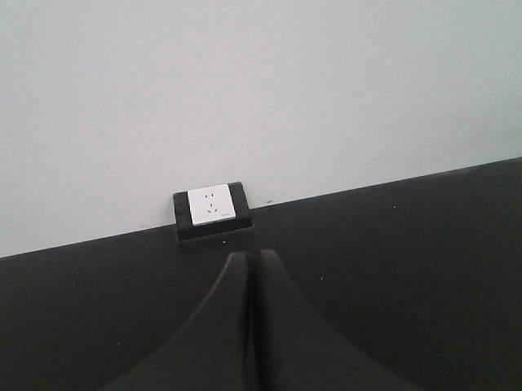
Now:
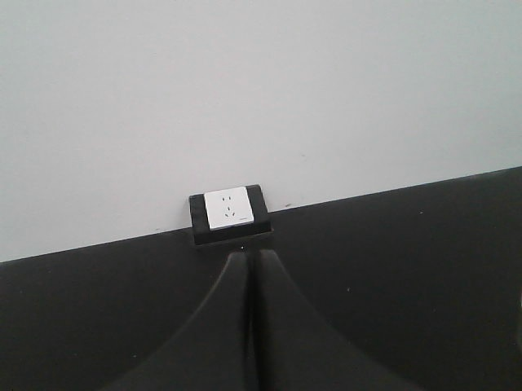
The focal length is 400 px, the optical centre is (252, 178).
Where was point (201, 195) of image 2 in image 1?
[185, 193]
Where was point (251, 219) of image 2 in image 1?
[233, 215]
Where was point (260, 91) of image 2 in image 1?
[240, 92]
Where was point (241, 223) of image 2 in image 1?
[223, 219]
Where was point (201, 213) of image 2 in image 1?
[185, 209]
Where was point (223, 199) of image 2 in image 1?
[206, 196]
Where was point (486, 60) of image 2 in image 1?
[455, 63]
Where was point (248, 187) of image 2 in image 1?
[230, 185]
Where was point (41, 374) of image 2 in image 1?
[29, 363]
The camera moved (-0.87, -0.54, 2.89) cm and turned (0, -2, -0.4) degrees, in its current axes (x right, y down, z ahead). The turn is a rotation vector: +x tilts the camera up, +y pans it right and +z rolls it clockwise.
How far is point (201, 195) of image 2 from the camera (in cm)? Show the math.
Match in image 1: (185, 193)
Lens distortion: small
Without the rotation = (185, 193) rotated by (0, 2, 0.4) degrees = (199, 193)
Shift in x = 199 - 201 = -2 px, too small to triangulate
Estimated depth ≈ 79.5 cm
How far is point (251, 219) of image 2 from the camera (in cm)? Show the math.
Match in image 1: (233, 215)
Lens distortion: small
Without the rotation = (233, 215) rotated by (0, 2, 0.4) degrees = (247, 215)
Shift in x = 247 - 251 = -4 px, too small to triangulate
Estimated depth ≈ 75.3 cm
